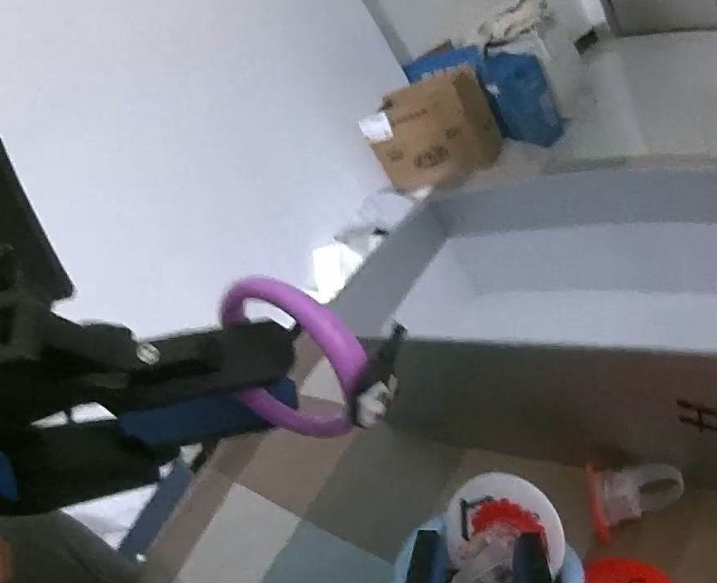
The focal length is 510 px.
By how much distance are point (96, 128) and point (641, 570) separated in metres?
1.069

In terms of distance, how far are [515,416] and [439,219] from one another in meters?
0.122

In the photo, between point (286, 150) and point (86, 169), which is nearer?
point (86, 169)

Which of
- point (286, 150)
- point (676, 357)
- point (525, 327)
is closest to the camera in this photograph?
point (676, 357)

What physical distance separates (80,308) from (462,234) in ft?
2.857

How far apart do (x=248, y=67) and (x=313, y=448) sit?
1.048 metres

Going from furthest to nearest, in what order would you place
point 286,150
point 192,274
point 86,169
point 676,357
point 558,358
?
point 286,150, point 192,274, point 86,169, point 558,358, point 676,357

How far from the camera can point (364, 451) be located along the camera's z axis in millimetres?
223

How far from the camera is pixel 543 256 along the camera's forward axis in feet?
0.746

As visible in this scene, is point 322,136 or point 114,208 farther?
point 322,136

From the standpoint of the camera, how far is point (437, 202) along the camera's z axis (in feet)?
0.804

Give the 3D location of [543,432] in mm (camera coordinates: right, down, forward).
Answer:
(60, 45, 153)

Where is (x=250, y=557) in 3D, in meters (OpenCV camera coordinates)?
(-0.056, 0.119, 0.212)

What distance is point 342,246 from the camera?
3.791 ft

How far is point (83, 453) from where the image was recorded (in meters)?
0.151

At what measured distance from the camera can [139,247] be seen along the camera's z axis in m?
0.961

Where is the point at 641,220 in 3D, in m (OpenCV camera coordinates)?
(0.111, -0.034, 0.184)

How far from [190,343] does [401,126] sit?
1109 millimetres

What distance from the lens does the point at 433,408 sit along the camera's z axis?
184mm

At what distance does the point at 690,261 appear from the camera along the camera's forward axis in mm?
178

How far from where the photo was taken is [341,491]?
8.38 inches

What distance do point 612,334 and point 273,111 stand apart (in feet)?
3.518

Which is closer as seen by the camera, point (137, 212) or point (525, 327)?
point (525, 327)
